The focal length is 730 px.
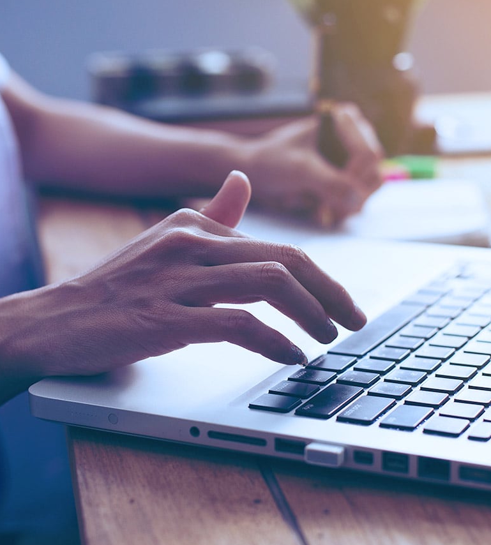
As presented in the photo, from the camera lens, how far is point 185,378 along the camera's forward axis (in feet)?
1.42

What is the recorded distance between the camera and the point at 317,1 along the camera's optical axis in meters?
1.16

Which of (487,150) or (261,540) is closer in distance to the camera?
(261,540)

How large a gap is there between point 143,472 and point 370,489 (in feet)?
0.38

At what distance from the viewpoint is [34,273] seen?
3.01 feet

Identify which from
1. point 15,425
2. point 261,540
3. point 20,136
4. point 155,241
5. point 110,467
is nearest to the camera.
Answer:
point 261,540

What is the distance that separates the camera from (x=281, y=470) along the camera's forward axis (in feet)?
1.24

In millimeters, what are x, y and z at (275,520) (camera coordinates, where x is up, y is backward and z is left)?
(-114, -338, -14)

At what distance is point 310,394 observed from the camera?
396 millimetres

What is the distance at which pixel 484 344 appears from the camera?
1.48ft

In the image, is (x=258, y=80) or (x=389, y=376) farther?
(x=258, y=80)

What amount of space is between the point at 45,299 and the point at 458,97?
4.42 feet

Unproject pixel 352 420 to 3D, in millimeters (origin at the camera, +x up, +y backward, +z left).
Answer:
(-74, -366, -53)

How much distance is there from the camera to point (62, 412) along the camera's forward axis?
0.41 meters

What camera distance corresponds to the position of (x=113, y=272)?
458mm

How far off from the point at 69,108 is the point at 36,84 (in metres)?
1.12

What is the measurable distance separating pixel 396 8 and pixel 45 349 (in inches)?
35.1

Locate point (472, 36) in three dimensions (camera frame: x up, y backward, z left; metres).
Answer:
(0.73, -2.27, -0.70)

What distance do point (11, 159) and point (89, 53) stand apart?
133 cm

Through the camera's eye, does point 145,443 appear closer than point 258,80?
Yes

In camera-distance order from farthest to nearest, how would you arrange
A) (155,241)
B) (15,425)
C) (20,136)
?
(20,136) > (15,425) > (155,241)

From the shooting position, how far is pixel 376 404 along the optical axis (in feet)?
1.24

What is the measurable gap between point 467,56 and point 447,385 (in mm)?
2114
